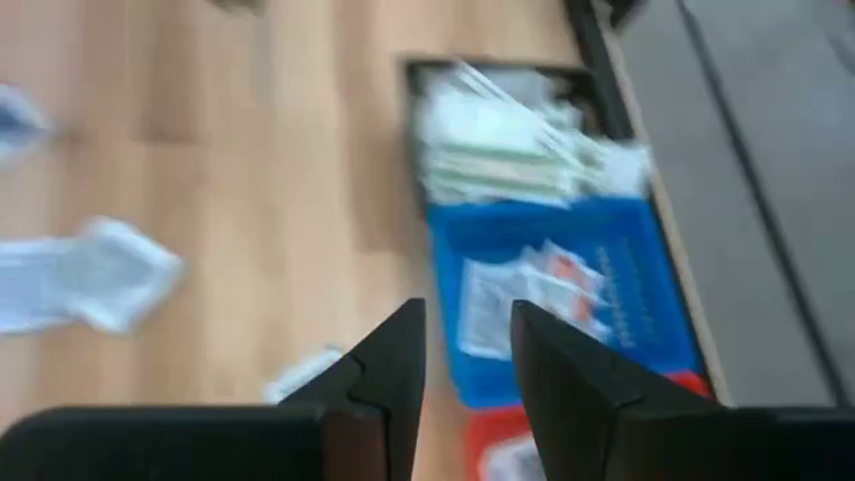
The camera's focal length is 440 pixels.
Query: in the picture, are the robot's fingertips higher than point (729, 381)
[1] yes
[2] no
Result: 1
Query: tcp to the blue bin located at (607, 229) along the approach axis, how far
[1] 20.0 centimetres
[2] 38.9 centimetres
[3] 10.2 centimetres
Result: 1
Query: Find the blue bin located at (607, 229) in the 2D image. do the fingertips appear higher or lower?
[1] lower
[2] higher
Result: 1
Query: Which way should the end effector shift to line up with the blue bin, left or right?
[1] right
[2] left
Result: 1
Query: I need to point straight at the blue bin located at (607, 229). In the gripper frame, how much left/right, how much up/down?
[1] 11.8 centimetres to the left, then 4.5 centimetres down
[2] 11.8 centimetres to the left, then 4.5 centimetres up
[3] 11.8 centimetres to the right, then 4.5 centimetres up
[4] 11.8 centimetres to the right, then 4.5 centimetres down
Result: 4
